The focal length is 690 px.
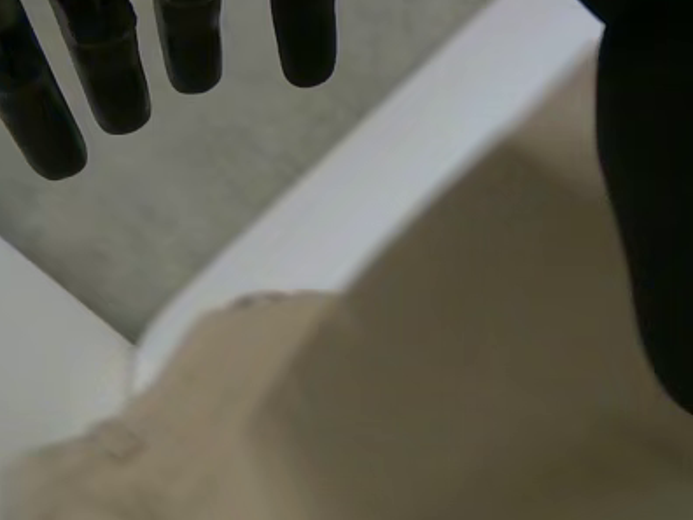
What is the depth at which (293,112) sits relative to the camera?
66.0 cm

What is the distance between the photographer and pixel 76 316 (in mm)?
636

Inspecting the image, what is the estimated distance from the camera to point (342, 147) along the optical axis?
25.96 inches

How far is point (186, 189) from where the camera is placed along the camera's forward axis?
2.168 ft

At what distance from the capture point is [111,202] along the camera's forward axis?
2.128 ft

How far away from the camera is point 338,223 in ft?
1.729

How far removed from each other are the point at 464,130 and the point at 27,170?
396 mm

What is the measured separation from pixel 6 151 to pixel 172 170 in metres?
0.147

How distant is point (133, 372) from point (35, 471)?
200 mm

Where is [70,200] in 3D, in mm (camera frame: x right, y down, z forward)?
(-258, -55, 640)

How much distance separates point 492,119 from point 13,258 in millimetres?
436

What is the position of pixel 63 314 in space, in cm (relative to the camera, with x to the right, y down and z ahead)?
(-26.1, 5.0, 62.2)

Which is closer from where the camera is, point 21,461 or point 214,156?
point 21,461

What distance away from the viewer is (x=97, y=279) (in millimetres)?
669

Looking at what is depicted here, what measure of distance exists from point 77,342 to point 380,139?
0.323 m

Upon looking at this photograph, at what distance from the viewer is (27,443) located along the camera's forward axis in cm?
45.4

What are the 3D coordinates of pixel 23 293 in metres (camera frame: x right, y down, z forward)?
(-0.283, 0.029, 0.588)

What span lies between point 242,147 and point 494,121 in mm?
278

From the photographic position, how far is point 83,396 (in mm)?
547

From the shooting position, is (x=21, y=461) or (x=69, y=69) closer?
(x=21, y=461)
